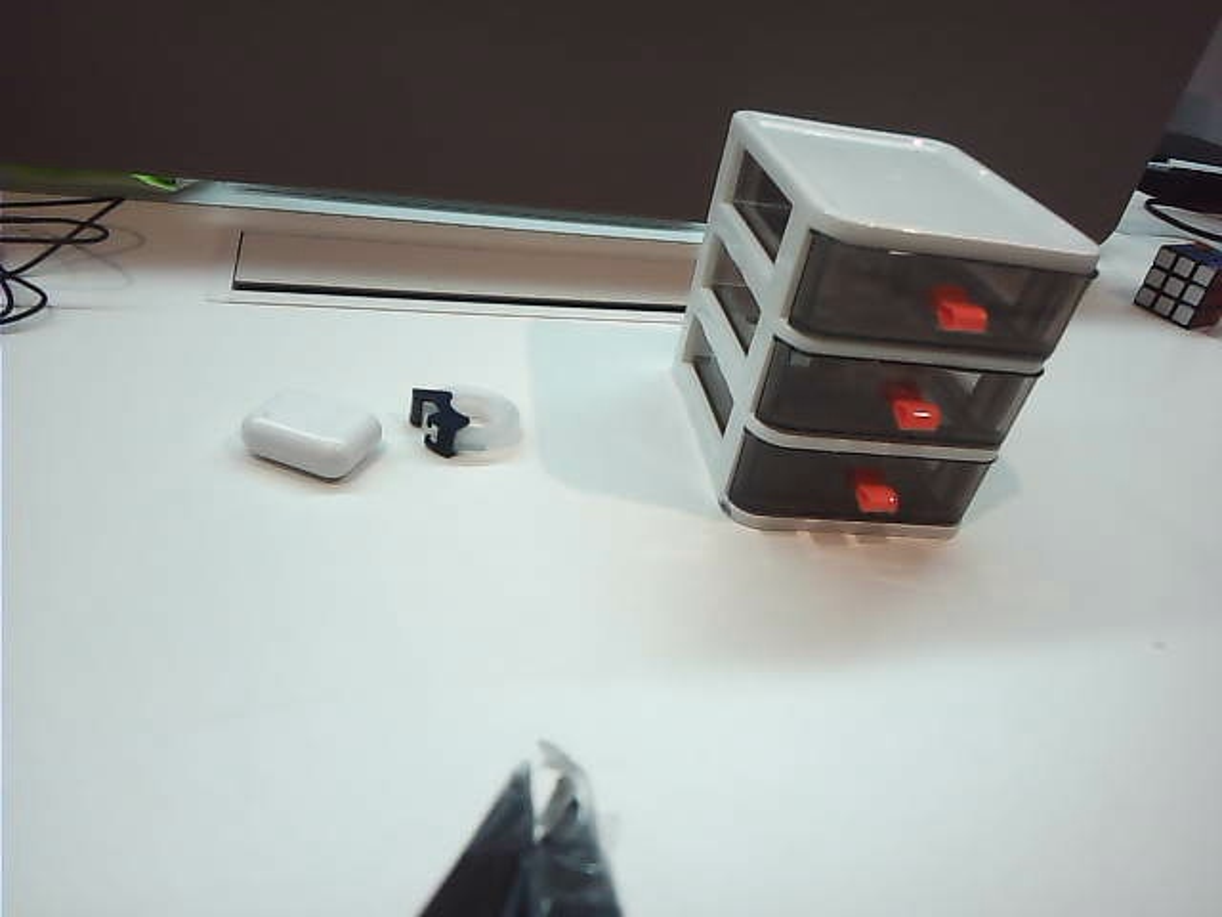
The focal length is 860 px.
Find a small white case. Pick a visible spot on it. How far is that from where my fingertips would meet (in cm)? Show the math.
Where the fingertips would meet: at (542, 808), depth: about 9.5 cm
Small white case: at (302, 430), depth: about 39.3 cm
Ahead = object depth - fingertip depth = 39.3 - 9.5 = 29.8 cm
Right of the fingertips: about -13.7 cm
Down from the fingertips: about -5.1 cm
Straight-line distance = sqrt(ahead^2 + right^2 + down^2) = sqrt(29.8^2 + (-13.7)^2 + (-5.1)^2) = 33.2 cm
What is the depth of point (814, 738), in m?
0.325
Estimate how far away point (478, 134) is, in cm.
64.8
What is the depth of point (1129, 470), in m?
0.549
